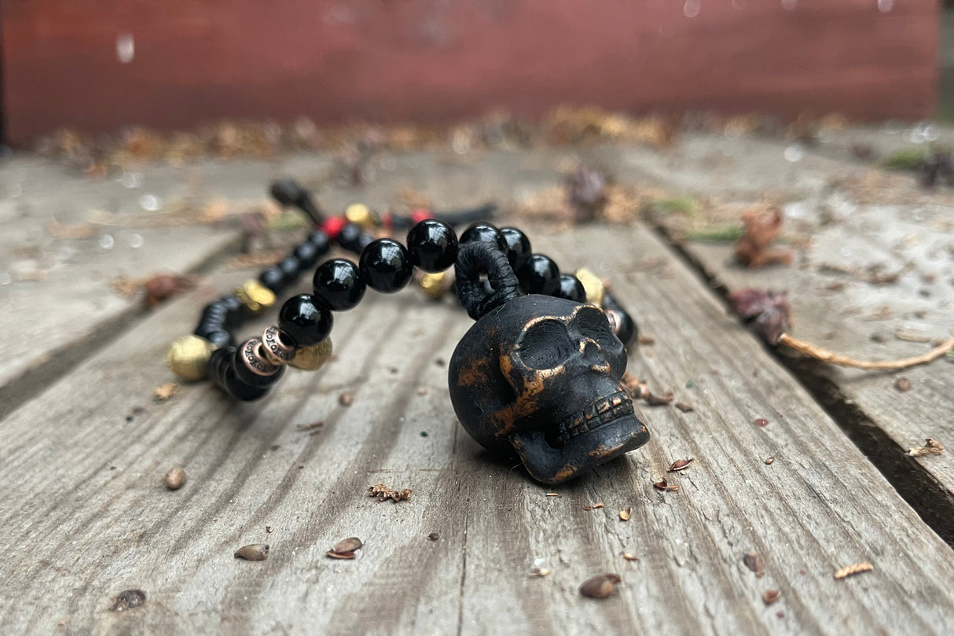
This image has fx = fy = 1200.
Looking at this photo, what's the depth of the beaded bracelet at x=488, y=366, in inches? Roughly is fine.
That's 6 in.
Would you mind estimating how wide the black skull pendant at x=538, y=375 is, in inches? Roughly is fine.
1 in wide.
